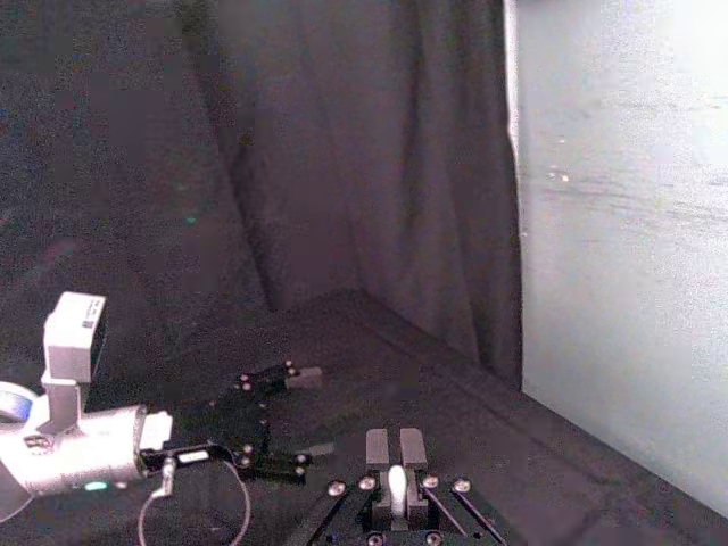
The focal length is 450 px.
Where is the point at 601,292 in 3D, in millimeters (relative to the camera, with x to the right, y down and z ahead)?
(391, 31, 733)

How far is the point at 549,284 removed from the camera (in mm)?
823

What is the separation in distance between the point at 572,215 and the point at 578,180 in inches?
2.34

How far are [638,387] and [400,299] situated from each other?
0.433 m

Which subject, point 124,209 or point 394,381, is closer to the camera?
point 394,381

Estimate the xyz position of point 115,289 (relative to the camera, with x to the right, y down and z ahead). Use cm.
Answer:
(-39.6, 2.5, 71.0)

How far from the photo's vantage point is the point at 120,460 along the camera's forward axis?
33.3 centimetres

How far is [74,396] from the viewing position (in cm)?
28.9

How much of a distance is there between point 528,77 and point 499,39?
7.8 cm

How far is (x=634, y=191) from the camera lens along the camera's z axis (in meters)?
0.637

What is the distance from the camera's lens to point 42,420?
0.304m

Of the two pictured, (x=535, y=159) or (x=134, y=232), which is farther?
(x=535, y=159)

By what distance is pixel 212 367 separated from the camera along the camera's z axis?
2.263ft

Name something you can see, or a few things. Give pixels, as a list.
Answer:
- white handle (396, 482)

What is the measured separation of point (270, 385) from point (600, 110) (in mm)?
596

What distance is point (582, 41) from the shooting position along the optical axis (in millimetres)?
635

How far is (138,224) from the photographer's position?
2.283 feet
